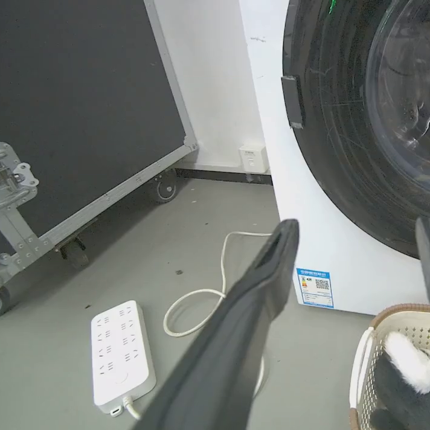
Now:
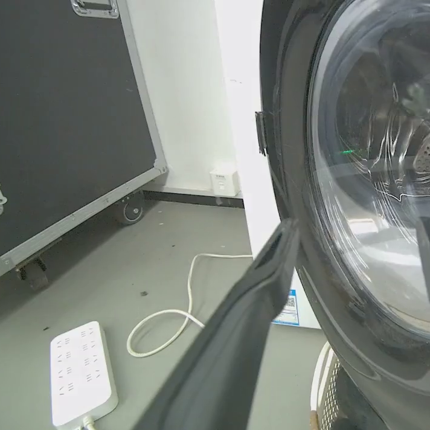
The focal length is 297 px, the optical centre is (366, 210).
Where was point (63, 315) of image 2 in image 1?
[103, 293]
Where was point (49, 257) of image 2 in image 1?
[87, 237]
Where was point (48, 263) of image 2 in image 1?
[87, 243]
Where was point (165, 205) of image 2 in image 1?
[197, 183]
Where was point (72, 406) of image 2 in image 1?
[112, 386]
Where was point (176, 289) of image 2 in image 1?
[210, 268]
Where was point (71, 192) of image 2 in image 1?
[103, 172]
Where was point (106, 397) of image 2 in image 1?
[144, 377]
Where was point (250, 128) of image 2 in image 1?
[277, 97]
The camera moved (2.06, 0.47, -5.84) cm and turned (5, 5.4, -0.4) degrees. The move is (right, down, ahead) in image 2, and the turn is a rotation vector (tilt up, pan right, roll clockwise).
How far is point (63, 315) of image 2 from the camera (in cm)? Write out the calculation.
In image 1: (103, 293)
Lens distortion: too large to triangulate
Depth ~ 70.8 cm
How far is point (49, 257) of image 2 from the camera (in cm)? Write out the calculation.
In image 1: (87, 237)
Lens distortion: too large to triangulate
Depth ~ 89.6 cm
